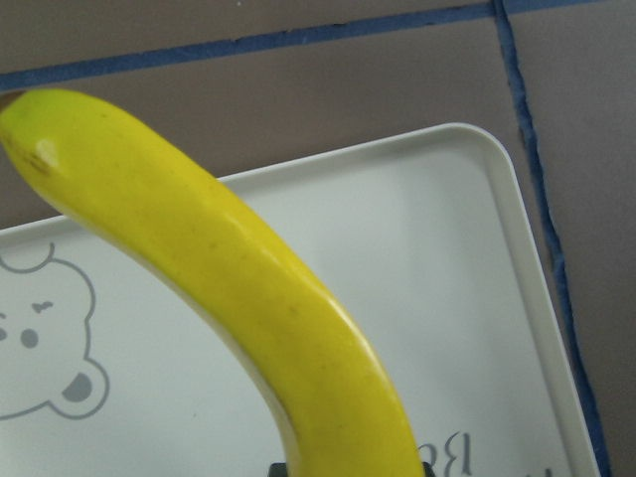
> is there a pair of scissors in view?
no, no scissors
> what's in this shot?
A yellow banana is held close to the camera over a white tray with grey cartoon artwork, on a brown surface with blue lines.
> More than 100 mm between the camera and the plate at <467, 297>? Answer yes or no.
Yes
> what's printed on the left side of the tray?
grey cartoon animal face
